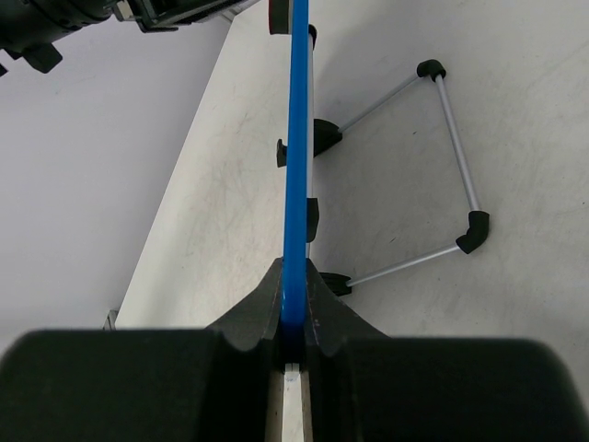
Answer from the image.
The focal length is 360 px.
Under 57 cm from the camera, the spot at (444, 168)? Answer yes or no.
yes
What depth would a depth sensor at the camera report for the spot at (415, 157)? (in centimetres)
26.4
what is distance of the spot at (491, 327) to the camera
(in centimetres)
19.0
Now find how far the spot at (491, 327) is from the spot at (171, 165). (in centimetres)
74.5
